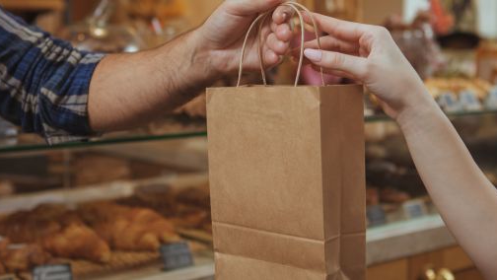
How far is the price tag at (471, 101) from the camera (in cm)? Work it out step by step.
Endpoints: (458, 100), (479, 100)
Actual span ≈ 6.8 cm
Apparent span = 479 − 458 = 21 px
Focal length ≈ 710 px
Depth = focal length × actual span ÷ apparent span = 710 × 6.8 ÷ 21 = 229.9 cm
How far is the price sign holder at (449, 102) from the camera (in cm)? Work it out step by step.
Endpoints: (437, 102), (460, 102)
Actual span ≈ 7.4 cm
Apparent span = 460 − 437 = 23 px
Depth = focal length × actual span ÷ apparent span = 710 × 7.4 ÷ 23 = 228.4 cm
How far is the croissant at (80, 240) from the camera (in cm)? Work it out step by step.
Endpoints: (40, 243), (110, 253)
Actual span ≈ 18.3 cm
Apparent span = √((110 − 40)² + (253 − 243)²) = 71 px
Depth = focal length × actual span ÷ apparent span = 710 × 18.3 ÷ 71 = 183.0 cm
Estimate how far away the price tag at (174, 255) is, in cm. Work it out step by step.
Endpoints: (160, 258), (191, 251)
Actual span ≈ 7.9 cm
Apparent span = √((191 − 160)² + (258 − 251)²) = 32 px
Depth = focal length × actual span ÷ apparent span = 710 × 7.9 ÷ 32 = 175.3 cm
